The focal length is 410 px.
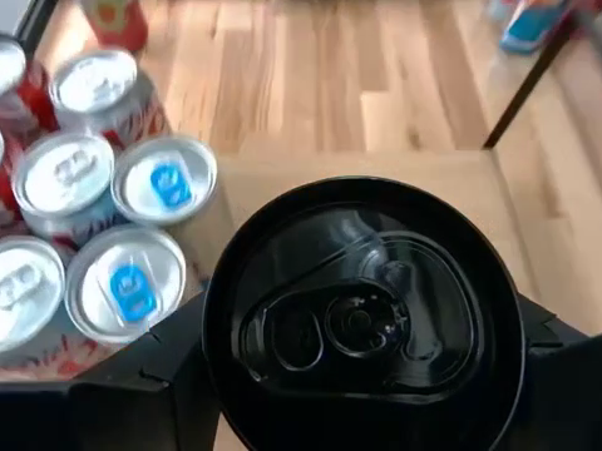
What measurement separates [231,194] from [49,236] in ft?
0.544

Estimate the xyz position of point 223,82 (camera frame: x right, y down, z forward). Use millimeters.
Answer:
(-92, -170, 477)

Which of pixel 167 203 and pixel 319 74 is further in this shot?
pixel 319 74

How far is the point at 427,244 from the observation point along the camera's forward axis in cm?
7.7

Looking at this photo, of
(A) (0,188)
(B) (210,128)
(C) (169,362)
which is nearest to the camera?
(C) (169,362)

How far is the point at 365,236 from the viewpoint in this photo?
7.9cm

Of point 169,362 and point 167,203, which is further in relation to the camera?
point 167,203

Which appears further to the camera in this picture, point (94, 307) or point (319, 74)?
point (319, 74)

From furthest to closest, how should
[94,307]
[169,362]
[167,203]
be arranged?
[167,203] → [94,307] → [169,362]

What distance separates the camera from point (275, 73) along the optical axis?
484 millimetres

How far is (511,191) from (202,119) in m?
0.329

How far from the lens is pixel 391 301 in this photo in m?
0.073

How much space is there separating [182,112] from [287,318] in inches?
16.93

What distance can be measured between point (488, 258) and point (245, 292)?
0.044 meters

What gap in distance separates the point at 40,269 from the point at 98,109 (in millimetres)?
101

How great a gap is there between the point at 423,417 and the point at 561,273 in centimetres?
36.1

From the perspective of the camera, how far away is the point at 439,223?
78 mm

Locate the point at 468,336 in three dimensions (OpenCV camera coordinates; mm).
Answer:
(29, 20, 72)

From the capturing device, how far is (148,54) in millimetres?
502

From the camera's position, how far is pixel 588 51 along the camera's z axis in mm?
501

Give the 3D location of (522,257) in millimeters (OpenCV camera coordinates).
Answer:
(171, 25, 322)

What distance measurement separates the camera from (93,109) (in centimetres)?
23.1

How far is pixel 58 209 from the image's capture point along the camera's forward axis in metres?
0.198
